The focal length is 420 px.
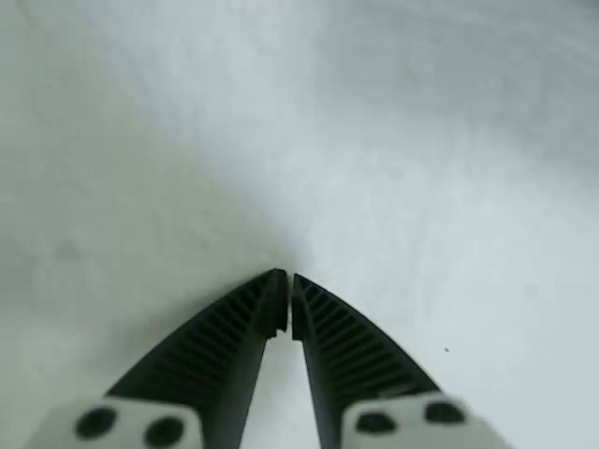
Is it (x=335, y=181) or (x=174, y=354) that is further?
(x=335, y=181)

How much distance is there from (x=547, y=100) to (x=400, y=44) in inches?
1.80

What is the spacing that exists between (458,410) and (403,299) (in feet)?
0.175

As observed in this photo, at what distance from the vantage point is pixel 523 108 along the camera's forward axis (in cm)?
12.1

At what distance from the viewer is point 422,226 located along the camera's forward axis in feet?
0.412

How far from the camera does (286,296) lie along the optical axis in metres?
0.127

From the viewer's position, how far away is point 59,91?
4.29 inches

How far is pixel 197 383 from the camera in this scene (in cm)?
8.7

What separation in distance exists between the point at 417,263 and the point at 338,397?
0.183ft

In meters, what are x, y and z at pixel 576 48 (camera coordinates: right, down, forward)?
(0.080, -0.048, 0.120)

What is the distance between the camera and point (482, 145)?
0.405 ft

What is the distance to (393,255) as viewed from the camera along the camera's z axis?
0.414 ft

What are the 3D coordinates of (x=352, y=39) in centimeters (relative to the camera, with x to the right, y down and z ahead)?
(1.6, -4.8, 11.5)

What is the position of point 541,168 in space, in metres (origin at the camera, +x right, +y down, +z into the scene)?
(0.073, -0.015, 0.126)

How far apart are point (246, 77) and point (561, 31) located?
0.089 metres

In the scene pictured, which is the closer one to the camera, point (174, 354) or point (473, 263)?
point (174, 354)

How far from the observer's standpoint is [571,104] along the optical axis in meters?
0.122

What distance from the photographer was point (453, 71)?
0.389ft

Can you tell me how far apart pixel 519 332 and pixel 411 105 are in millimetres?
76

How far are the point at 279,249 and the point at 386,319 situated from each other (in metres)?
0.039
